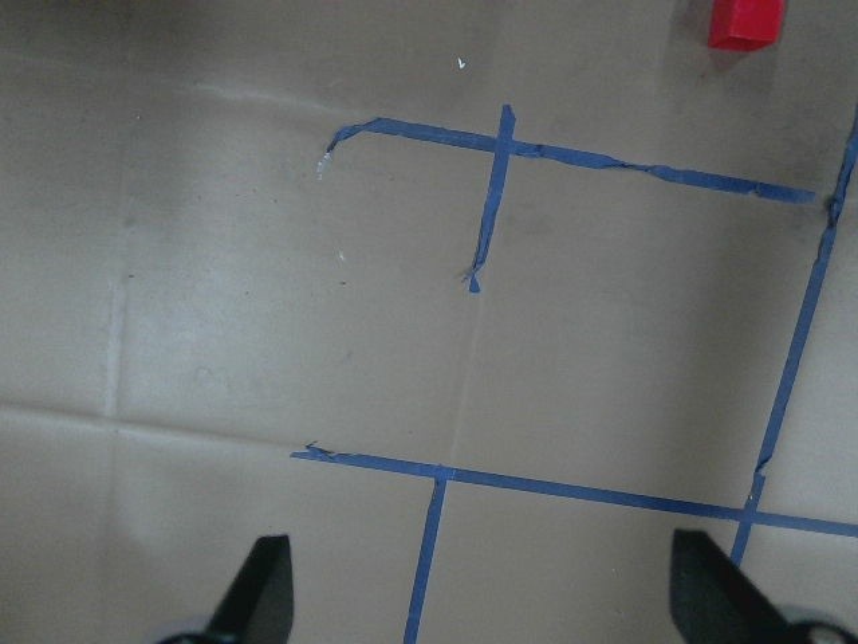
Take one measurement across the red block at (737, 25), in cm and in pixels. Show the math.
Physical size ≈ 4.1 cm
Opposite edges: (711, 25), (780, 25)
Apparent size = 780 − 711 = 69 px
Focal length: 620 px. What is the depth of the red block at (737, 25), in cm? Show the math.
Distance from the camera = focal length × physical size ÷ apparent size = 620 × 4.1 ÷ 69 = 36.8 cm
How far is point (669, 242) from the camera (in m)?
0.44
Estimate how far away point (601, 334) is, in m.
0.45
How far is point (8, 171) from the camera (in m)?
0.42
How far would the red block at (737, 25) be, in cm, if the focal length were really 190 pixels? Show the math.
Distance from the camera = focal length × physical size ÷ apparent size = 190 × 4.1 ÷ 69 = 11.3 cm
